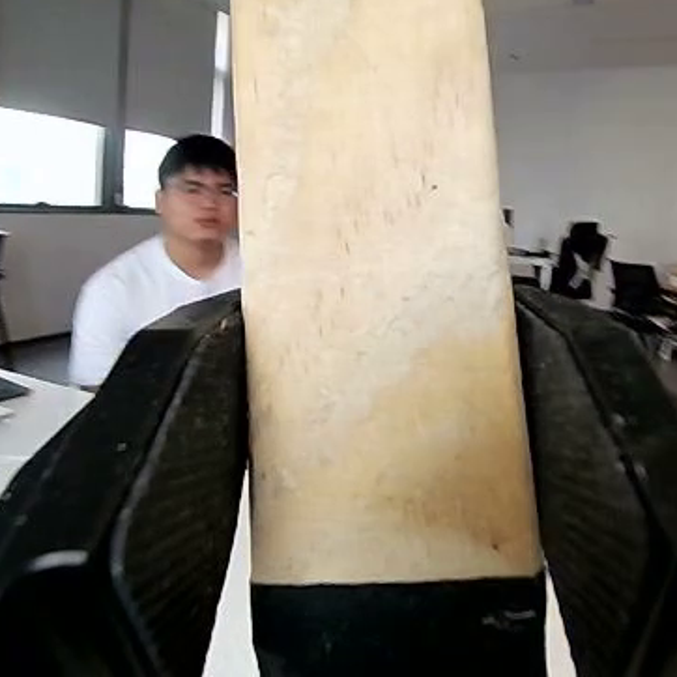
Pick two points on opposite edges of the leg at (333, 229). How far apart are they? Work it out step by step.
True span ~ 3.6 cm
Opposite edges: (241, 233), (499, 224)
Apparent span = sqrt((499 - 241)**2 + (233 - 224)**2) = 258 px
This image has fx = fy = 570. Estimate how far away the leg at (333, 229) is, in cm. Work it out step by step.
Distance = focal length * true span / apparent span = 570 * 3.6 / 258 = 8.0 cm
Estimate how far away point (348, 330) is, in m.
0.078
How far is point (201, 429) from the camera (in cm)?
6.6
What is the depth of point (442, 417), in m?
0.075
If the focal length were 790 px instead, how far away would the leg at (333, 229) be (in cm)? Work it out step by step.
Distance = focal length * true span / apparent span = 790 * 3.6 / 258 = 11.0 cm
